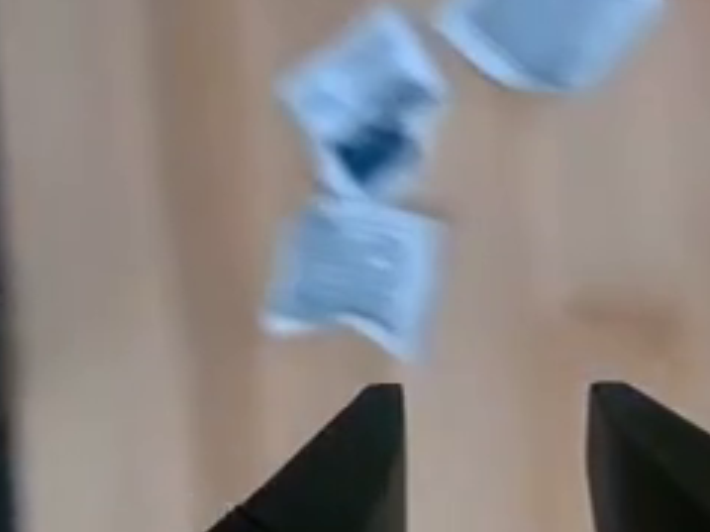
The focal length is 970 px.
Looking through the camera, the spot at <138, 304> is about 33.2 cm away.
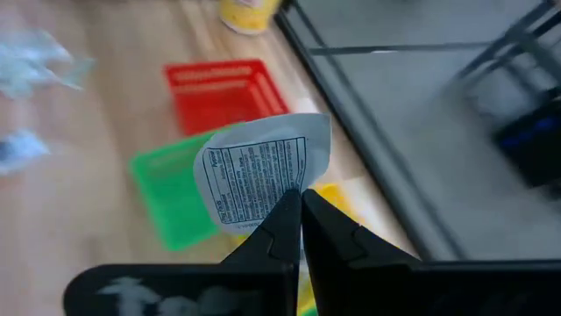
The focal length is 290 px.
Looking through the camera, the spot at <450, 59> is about 284.8 cm away.
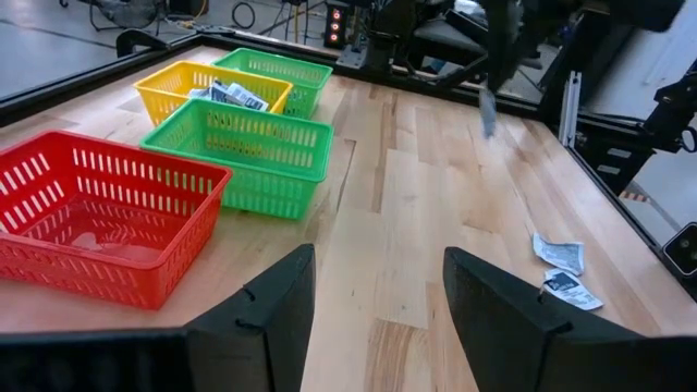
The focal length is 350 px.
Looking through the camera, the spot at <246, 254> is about 30.2 cm away.
